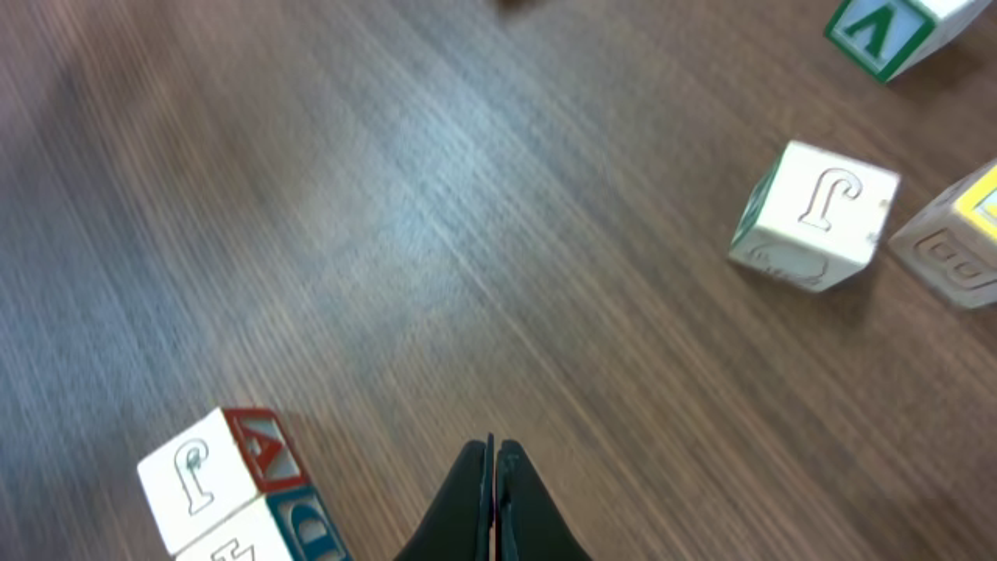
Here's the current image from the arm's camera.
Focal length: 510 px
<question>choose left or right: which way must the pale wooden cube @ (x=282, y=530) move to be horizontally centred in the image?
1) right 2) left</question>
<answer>1) right</answer>
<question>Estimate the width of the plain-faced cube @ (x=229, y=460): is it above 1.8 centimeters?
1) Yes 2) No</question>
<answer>1) Yes</answer>
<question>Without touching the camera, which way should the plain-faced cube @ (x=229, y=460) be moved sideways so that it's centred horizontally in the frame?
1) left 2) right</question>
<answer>2) right</answer>
